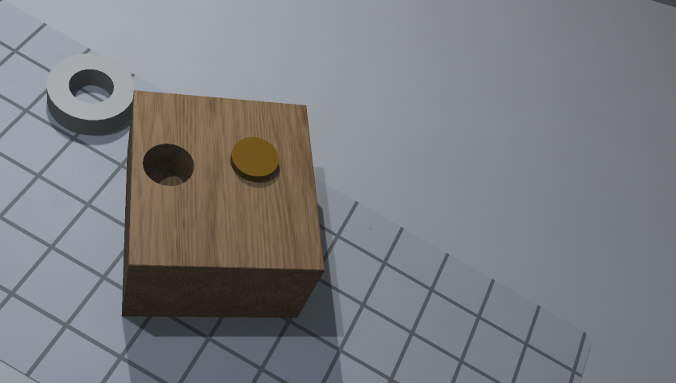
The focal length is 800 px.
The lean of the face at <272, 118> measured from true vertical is 90°.
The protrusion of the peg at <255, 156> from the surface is 0.6 centimetres.
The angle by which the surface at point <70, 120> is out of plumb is 0°.
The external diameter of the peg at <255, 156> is 3.1 centimetres.
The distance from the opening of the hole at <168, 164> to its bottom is 3.3 centimetres.
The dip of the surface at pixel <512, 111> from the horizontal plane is 0°.
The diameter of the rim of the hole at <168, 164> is 3.2 centimetres.
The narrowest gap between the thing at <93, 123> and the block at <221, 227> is 2.1 centimetres.
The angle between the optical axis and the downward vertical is 36°.
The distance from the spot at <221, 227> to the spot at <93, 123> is 15.2 centimetres.
